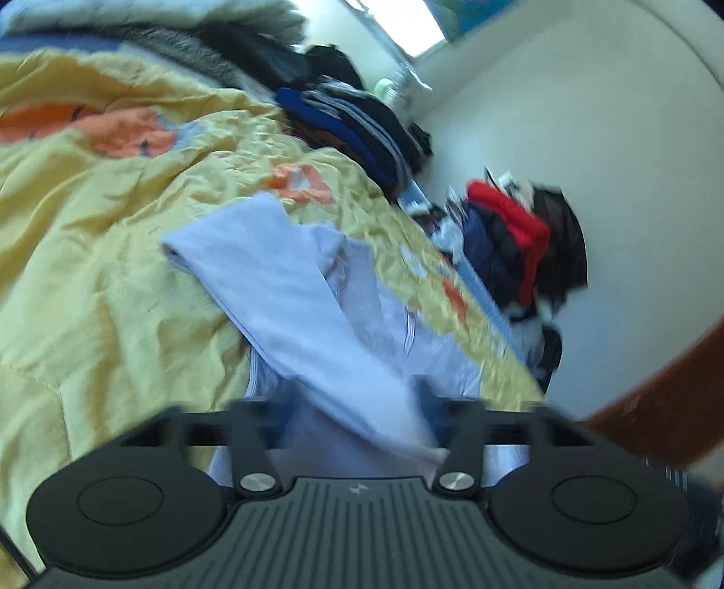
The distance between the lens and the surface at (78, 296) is 12 centimeters.
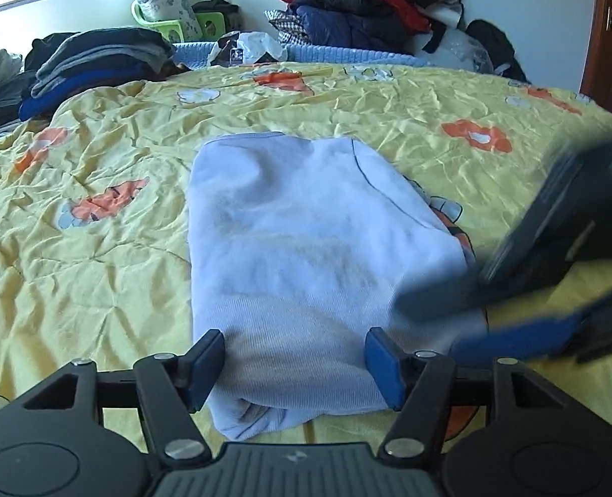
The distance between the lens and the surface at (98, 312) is 19 centimeters.
